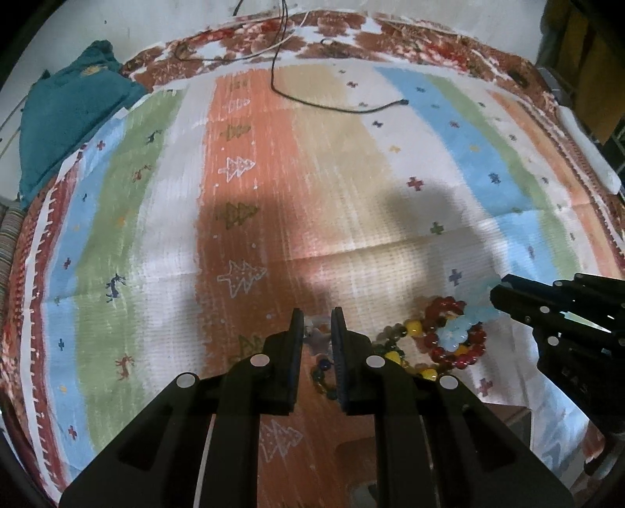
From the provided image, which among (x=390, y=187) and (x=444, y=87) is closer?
(x=390, y=187)

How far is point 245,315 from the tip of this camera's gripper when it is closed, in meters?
0.076

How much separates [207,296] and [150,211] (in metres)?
0.128

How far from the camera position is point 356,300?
191mm

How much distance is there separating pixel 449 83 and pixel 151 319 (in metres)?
0.677

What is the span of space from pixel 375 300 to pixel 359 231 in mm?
64

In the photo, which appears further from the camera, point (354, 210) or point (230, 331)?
point (354, 210)

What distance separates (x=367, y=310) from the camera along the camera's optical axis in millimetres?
188

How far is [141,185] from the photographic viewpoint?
23.0 cm

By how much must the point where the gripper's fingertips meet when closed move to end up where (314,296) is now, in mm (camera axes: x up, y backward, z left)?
(4, -60, 1)

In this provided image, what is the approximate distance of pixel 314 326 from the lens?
0.593 feet

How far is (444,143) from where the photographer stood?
274mm

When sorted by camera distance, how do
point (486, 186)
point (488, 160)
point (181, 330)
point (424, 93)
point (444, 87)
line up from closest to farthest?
point (181, 330)
point (486, 186)
point (488, 160)
point (424, 93)
point (444, 87)

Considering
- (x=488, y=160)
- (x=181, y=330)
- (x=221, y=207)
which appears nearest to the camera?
(x=181, y=330)

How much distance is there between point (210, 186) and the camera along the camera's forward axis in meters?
0.230

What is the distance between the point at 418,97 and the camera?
0.326 m

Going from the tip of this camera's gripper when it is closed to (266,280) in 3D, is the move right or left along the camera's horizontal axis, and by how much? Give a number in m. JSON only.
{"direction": "left", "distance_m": 0.041}

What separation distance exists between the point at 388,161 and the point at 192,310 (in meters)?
0.254

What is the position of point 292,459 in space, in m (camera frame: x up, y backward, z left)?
(-0.151, -0.133, 0.018)

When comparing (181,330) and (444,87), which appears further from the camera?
(444,87)

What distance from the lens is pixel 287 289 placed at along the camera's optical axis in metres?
0.191

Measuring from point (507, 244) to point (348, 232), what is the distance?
190mm

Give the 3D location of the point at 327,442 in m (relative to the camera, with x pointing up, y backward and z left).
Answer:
(-0.139, -0.141, -0.008)

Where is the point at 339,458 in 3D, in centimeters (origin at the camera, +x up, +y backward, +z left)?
(-15.3, -13.6, -1.7)

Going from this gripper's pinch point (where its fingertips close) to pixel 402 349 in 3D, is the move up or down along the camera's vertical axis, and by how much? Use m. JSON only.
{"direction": "down", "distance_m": 0.039}

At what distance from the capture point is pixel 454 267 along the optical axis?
0.668 ft
